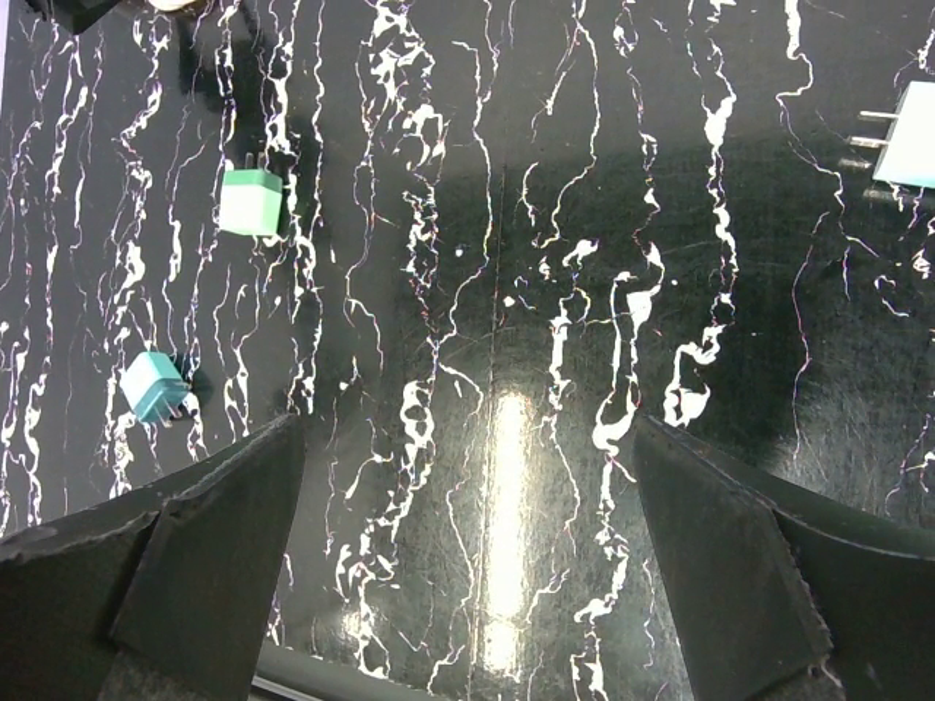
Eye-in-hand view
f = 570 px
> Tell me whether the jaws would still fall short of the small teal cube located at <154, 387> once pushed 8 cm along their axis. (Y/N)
Y
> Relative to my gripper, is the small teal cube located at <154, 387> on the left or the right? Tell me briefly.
Left, that's it.
